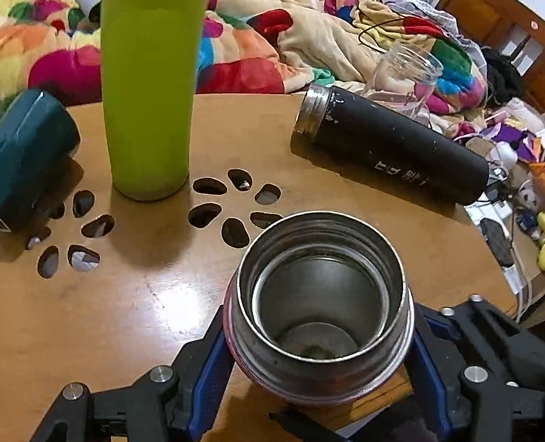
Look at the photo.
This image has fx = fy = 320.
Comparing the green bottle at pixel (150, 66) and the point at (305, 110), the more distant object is the point at (305, 110).
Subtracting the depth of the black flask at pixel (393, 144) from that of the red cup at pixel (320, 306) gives -15.2cm.
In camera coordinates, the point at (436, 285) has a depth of 25.4cm.
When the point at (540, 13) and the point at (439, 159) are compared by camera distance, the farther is the point at (540, 13).
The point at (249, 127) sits 31.3cm from the camera.
